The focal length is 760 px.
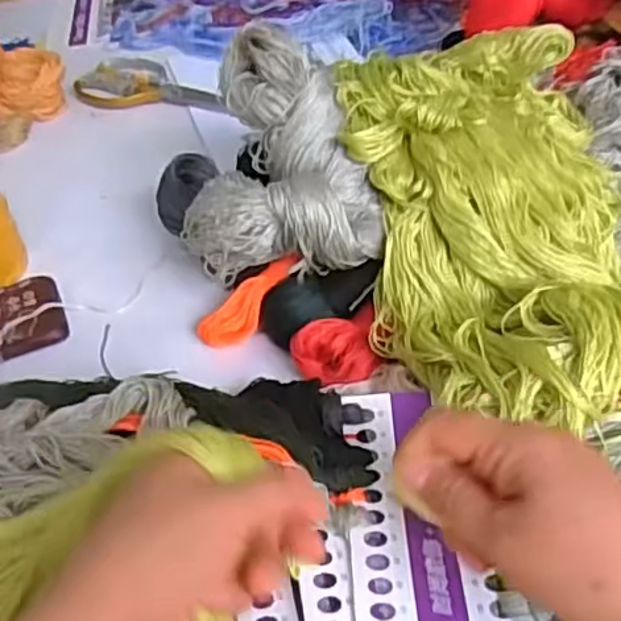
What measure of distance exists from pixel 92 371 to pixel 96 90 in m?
0.425

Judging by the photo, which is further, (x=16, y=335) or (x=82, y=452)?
(x=16, y=335)

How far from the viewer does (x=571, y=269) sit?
18.88 inches

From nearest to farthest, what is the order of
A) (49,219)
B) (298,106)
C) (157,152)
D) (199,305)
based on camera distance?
(298,106) < (199,305) < (49,219) < (157,152)

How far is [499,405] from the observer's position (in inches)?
16.52

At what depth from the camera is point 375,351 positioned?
1.710 feet

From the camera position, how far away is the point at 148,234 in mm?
678

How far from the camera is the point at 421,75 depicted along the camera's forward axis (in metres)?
0.550

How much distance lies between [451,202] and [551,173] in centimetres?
7.3

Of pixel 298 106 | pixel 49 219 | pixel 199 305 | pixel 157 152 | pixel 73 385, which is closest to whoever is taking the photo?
pixel 73 385

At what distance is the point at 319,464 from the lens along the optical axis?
0.426 m

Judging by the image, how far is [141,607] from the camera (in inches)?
11.10

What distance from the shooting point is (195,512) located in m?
0.302

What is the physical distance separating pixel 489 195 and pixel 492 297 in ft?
0.214

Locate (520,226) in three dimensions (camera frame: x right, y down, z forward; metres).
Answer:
(0.132, -0.053, 0.486)

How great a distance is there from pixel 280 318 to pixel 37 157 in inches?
14.39

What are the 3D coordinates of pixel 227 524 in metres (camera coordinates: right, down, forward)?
(-0.034, 0.088, 0.312)

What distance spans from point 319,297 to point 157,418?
169mm

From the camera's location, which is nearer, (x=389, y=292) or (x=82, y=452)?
(x=82, y=452)

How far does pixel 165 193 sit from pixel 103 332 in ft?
0.408

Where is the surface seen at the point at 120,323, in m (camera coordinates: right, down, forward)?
(-0.151, 0.010, 0.598)

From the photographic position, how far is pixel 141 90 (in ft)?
2.811
